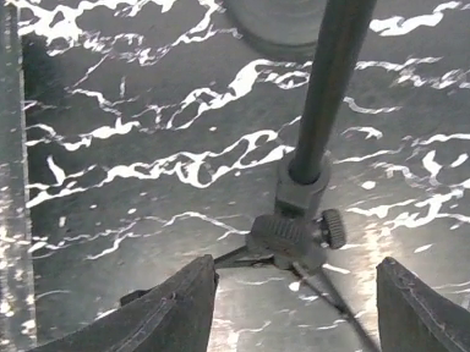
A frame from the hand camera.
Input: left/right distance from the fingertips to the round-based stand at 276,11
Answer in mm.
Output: left: 16 millimeters
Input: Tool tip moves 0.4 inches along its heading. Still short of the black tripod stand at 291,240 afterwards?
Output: yes
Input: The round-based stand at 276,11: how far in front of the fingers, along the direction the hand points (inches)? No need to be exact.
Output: 10 inches
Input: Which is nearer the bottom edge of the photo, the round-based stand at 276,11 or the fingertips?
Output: the fingertips
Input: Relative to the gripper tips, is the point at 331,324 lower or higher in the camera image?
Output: lower
